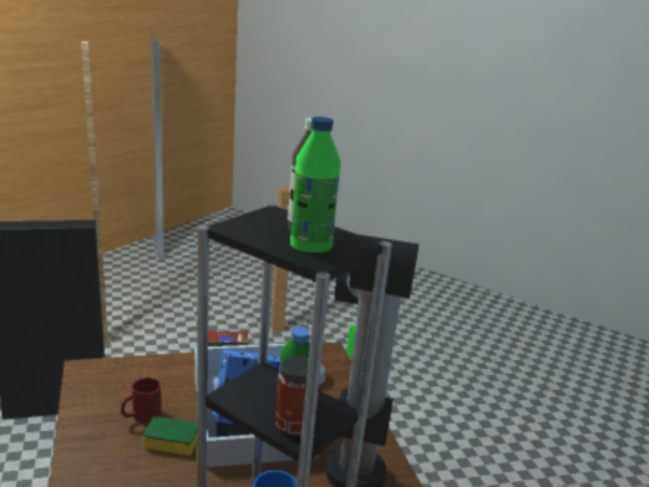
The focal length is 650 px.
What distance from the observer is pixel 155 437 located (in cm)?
143.0

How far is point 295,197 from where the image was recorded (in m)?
0.923

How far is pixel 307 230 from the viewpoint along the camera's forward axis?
92.5 centimetres

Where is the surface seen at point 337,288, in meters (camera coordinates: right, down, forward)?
(0.028, 0.104, 1.484)

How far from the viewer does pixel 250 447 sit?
55.75 inches

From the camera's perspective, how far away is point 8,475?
2.490m

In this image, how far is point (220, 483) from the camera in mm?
1369

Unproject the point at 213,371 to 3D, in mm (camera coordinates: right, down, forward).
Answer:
(-305, 349, 1750)

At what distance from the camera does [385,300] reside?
1.179m

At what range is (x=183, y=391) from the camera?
1656mm

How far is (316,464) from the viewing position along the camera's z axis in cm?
145.4
